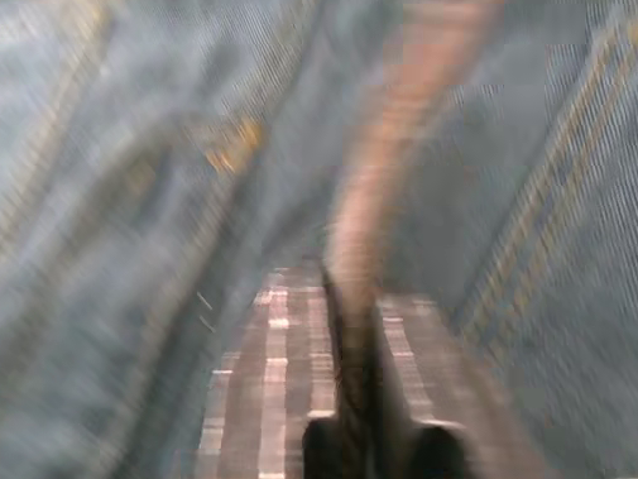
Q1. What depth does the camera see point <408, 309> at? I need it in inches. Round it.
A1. ~3 inches

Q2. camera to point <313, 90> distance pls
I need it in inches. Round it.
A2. ~6 inches

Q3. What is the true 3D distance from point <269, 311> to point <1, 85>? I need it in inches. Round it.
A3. ~8 inches

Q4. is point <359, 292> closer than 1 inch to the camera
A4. no

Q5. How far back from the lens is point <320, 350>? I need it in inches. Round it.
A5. ~3 inches

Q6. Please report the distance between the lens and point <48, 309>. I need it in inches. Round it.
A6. ~5 inches

